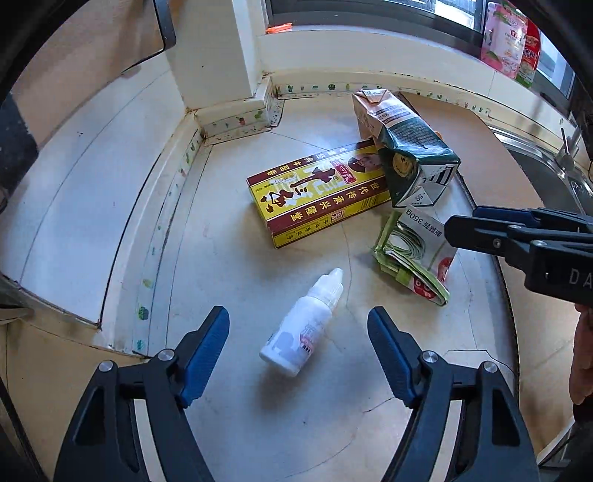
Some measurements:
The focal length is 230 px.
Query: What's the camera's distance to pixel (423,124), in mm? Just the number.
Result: 130
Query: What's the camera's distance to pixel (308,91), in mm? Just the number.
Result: 297
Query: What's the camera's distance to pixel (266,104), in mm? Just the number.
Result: 238
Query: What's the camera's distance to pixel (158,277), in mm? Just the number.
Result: 164
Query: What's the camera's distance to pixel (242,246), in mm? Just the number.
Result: 173
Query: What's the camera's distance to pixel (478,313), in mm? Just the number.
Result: 127
